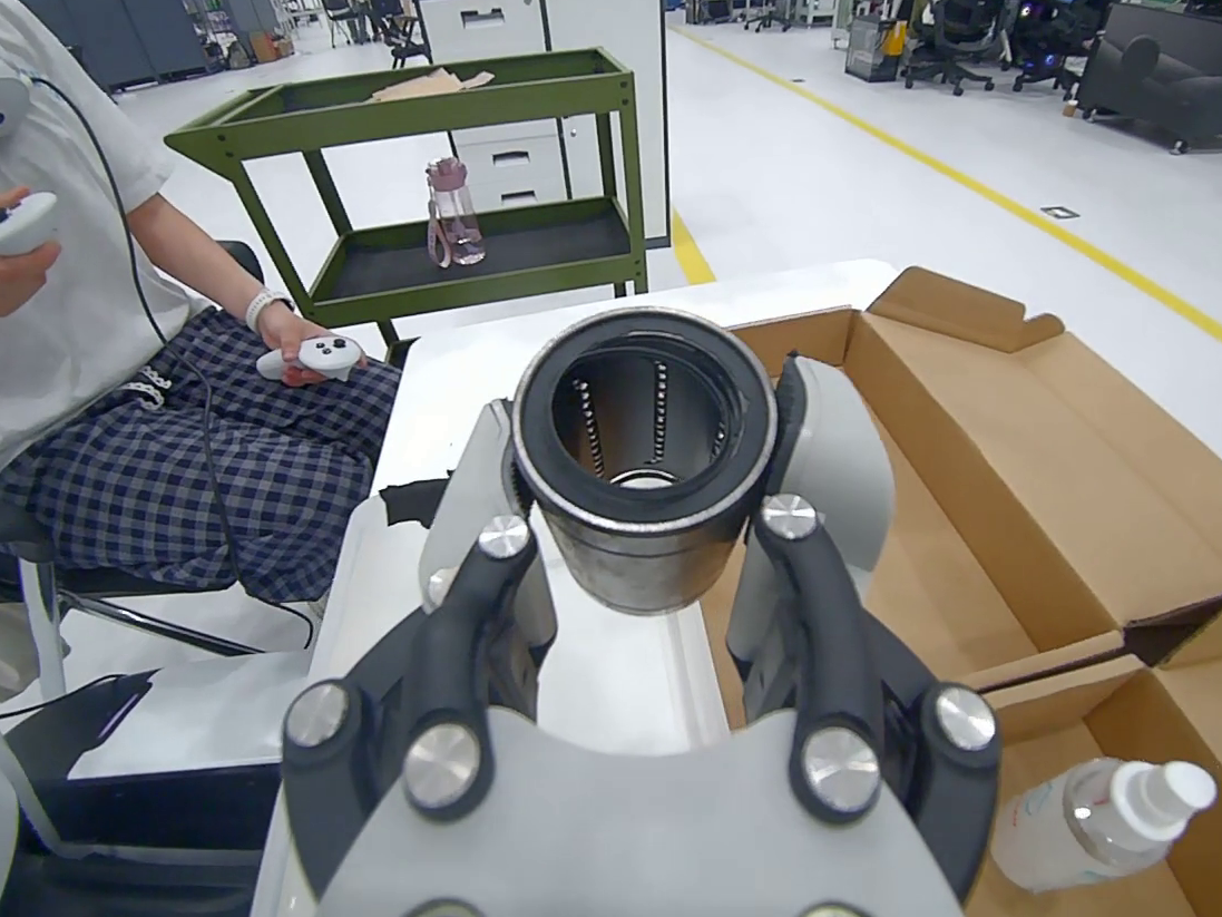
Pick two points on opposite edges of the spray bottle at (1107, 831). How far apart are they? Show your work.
Physical size ≈ 4.3 cm
Opposite edges: (1089, 761), (1119, 878)
Apparent size = √((1119 − 1089)² + (878 − 761)²) = 121 px
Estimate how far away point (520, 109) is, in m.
0.83
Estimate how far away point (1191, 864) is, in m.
0.21
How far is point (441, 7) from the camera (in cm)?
149.9
